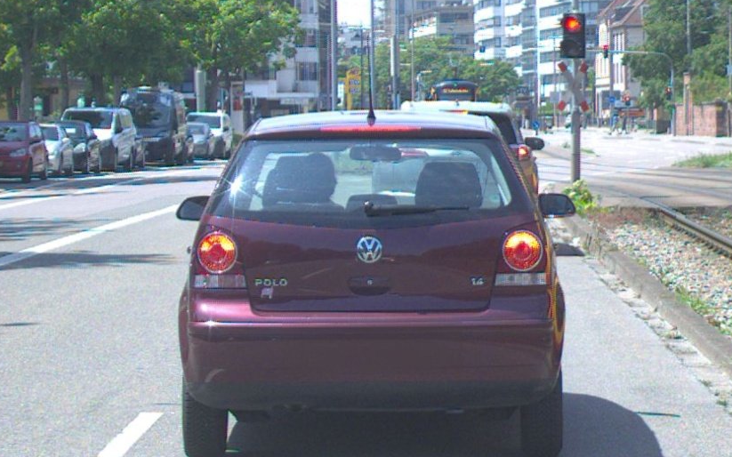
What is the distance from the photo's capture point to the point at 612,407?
15175 mm

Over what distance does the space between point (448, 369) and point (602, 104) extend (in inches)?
1491

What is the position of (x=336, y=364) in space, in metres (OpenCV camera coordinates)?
(-0.12, 0.53, 12.07)

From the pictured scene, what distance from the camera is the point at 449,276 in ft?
39.8

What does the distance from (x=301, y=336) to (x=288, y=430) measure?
87cm

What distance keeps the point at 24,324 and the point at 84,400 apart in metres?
5.66

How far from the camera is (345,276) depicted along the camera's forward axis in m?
12.1

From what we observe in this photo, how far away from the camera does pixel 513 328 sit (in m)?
12.2

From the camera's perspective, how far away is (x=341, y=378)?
12.1 m

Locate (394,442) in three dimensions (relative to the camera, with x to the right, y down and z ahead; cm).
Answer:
(12, 91, 1305)

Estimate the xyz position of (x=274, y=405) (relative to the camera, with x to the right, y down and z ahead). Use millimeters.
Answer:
(-361, 699, 12120)

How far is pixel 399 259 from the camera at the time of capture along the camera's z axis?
12.1 m

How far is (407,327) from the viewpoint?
12046 mm

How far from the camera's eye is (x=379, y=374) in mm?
12061

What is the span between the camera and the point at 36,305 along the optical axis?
23067mm

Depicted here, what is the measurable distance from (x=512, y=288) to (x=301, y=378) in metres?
0.92

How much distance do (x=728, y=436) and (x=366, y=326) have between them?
7.88 ft
